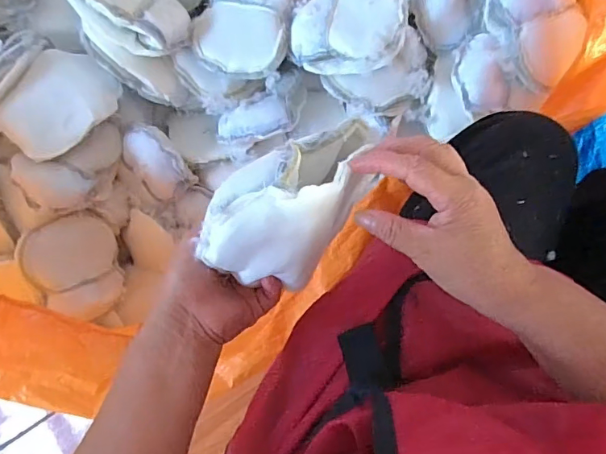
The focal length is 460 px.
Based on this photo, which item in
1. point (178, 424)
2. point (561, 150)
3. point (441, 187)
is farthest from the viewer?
point (561, 150)

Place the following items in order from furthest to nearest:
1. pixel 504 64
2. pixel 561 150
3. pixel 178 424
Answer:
pixel 504 64 > pixel 561 150 > pixel 178 424

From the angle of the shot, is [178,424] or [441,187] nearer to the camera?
[441,187]

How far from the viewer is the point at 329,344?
1.294 ft

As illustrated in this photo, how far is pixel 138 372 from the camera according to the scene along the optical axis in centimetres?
33.8

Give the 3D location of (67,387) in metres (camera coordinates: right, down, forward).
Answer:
(-0.276, 0.188, 0.539)

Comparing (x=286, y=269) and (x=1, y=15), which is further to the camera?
(x=1, y=15)

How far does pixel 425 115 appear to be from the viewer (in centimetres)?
68.1

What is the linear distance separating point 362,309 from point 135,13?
0.503 m

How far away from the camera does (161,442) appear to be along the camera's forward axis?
12.90 inches

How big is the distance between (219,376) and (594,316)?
411 mm

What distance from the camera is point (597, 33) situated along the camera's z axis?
0.528 m

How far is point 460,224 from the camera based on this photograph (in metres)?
0.303

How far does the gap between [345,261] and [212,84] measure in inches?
13.25

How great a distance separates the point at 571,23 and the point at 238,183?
0.558 metres

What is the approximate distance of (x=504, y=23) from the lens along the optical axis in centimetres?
63.0

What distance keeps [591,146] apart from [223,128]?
610 mm

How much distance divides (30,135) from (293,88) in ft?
1.272

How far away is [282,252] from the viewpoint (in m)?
0.342

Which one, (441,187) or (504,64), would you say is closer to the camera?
(441,187)

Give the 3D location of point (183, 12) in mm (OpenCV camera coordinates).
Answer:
(-180, -323, 693)

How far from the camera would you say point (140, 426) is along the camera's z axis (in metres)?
0.323

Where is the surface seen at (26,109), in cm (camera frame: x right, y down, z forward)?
(-38.7, -16.4, 64.6)
